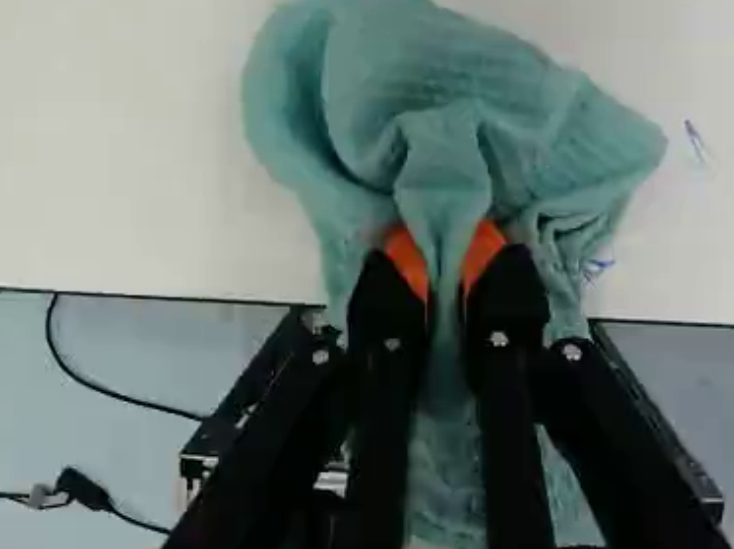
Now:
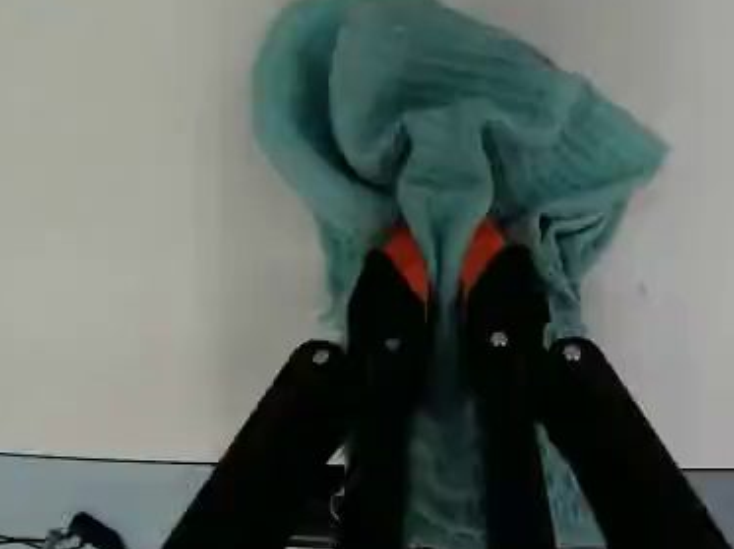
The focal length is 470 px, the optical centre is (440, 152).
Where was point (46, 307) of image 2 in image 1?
[59, 118]
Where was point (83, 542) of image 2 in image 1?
[70, 498]
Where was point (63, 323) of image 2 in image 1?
[77, 136]
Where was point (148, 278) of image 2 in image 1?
[172, 88]
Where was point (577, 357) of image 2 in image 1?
on the gripper
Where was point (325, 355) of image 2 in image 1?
on the gripper
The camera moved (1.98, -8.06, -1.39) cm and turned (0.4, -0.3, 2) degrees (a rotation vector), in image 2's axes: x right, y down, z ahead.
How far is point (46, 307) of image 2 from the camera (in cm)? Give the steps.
In image 1: (59, 118)
Lens distortion: small
Corrected for the turn = (59, 118) rotated by (-0.4, 0.3, -2) degrees = (62, 135)
Parallax in y = 135 − 307 = -172 px
Pixels from centre = 135 − 152 = -17 px
Depth = (focal length × move down − pixels from centre × move ahead) / parallax = (470 × (-8.06) − (-17) × (-1.39)) / (-172) = (-3788.2 − 23.63) / (-172) = -3811.83 / (-172) = 22.2 cm
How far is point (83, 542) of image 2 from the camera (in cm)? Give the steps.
In image 1: (70, 498)
Lens distortion: too large to triangulate
Estimated depth ≈ 106.8 cm
